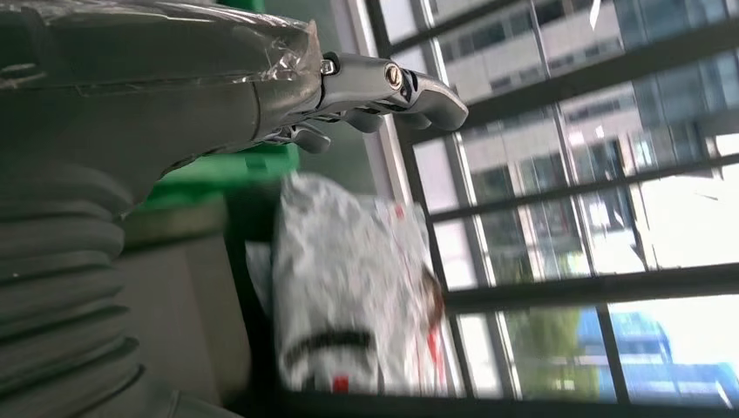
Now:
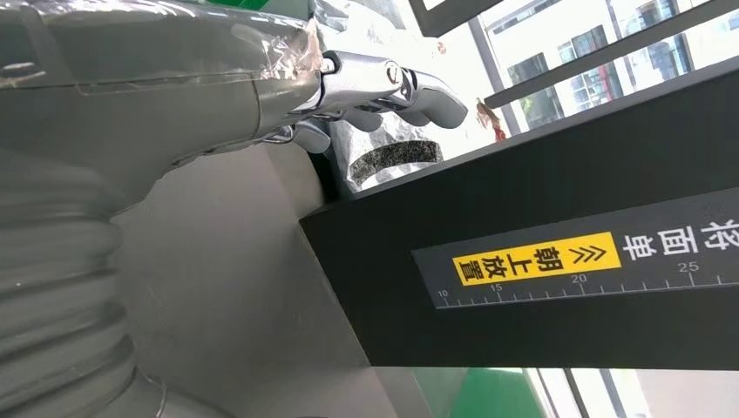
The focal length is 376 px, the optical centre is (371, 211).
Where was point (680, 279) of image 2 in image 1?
out of view
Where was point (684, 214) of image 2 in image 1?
out of view
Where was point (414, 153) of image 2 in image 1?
[348, 340]
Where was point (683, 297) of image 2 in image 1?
out of view
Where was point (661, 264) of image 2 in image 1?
out of view
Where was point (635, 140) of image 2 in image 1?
out of view
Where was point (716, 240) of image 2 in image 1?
out of view
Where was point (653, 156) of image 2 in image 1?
out of view
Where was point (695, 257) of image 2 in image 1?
out of view
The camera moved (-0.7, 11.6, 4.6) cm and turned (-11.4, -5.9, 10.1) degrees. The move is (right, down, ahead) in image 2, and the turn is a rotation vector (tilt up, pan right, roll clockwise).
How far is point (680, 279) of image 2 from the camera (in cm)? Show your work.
In image 1: out of view, so can't triangulate
Depth by eye ≈ 19.1 cm
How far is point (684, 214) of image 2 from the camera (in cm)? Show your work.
In image 1: out of view, so can't triangulate
Depth by eye ≈ 18.0 cm
